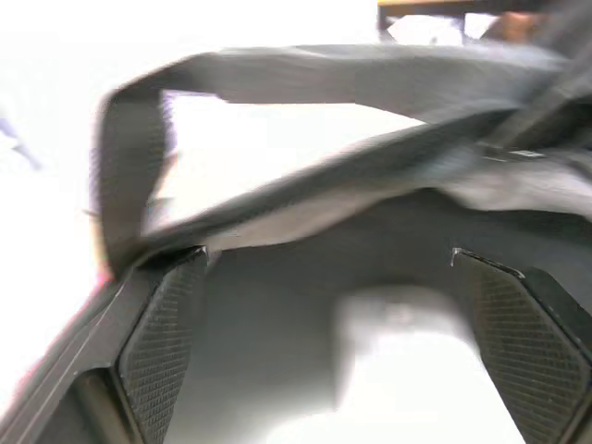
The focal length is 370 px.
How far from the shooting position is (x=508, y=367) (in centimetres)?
8.4

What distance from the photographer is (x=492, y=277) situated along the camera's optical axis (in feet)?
0.285

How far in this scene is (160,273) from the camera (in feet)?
0.244

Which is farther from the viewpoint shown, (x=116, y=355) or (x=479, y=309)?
(x=479, y=309)

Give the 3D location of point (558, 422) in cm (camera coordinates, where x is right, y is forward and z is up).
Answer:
(4.9, 6.7, -3.7)

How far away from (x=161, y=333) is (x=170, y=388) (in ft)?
0.043

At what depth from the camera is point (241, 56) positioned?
0.098m

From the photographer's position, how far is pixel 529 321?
77 millimetres

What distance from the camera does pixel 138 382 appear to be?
0.064 meters

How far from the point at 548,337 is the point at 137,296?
0.079 meters

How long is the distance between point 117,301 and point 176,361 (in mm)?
21

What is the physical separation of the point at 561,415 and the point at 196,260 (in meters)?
0.081

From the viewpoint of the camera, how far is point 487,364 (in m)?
0.096

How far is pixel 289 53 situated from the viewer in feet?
0.331

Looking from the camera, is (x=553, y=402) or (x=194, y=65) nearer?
(x=553, y=402)

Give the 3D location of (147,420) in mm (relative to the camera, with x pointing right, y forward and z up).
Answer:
(-27, 66, -36)

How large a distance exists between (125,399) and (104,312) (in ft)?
0.050

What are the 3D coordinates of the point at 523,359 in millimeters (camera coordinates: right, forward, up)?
(49, 78, -30)

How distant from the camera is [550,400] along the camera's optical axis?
0.226ft
